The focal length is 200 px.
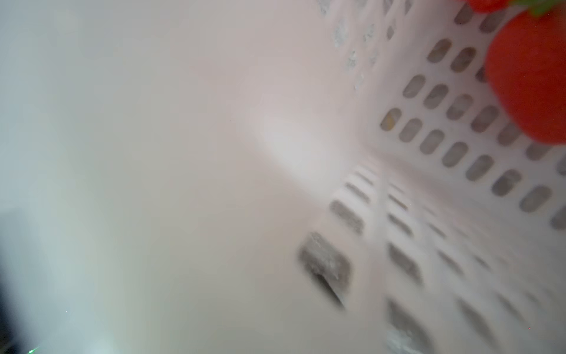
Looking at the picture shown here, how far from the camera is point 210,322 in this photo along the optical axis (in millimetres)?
65

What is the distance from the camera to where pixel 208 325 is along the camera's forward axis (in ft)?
0.214

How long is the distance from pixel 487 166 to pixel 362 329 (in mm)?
90

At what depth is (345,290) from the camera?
0.057 metres

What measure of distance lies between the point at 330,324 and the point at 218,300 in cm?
3.3

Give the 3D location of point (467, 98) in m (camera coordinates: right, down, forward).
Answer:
(0.087, -0.031, 0.088)

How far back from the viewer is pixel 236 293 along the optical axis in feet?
0.216

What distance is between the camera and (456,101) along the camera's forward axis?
90 mm

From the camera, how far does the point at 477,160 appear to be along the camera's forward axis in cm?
8.8

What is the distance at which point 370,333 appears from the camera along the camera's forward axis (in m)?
0.051

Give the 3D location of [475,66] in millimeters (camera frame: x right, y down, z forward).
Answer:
(88, -43, 85)

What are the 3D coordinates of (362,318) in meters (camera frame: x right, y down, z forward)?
(0.023, 0.034, 0.050)

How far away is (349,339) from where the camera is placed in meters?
0.050

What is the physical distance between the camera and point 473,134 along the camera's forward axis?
0.289 ft
